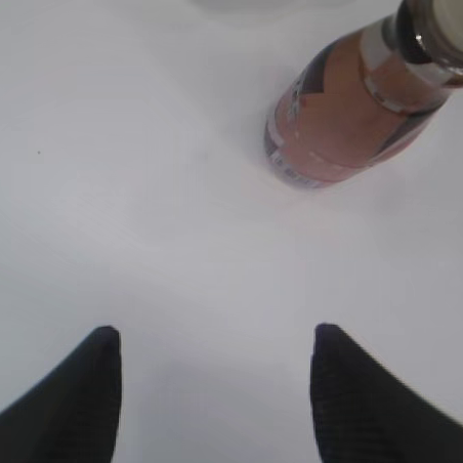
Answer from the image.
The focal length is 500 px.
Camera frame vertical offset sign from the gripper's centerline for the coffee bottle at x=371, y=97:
Up.
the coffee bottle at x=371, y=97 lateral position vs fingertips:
5.6 cm to the right.
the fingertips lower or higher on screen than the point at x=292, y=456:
Higher.
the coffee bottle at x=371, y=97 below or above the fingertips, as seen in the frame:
Above.
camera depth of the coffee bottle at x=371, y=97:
18.3 cm.
